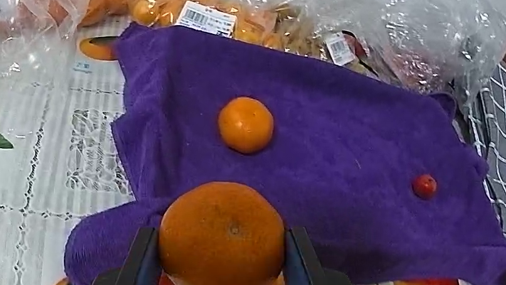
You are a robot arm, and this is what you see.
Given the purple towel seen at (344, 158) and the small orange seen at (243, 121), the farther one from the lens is the purple towel.
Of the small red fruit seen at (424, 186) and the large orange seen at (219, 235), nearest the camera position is the large orange.
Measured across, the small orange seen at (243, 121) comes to 0.04 meters.
